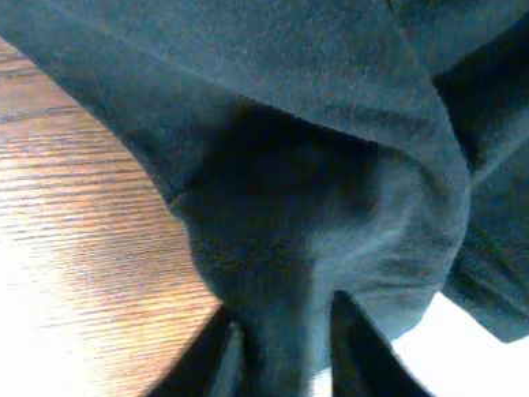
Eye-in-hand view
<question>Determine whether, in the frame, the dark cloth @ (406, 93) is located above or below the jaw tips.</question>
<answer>The dark cloth @ (406, 93) appears above the jaw tips in the frame.</answer>
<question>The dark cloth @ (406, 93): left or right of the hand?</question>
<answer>I'm going with right.</answer>
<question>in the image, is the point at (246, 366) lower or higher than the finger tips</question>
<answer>In the image, the point at (246, 366) appears lower than the finger tips.</answer>
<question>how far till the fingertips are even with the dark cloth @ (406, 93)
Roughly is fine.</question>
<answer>3 cm ahead.</answer>
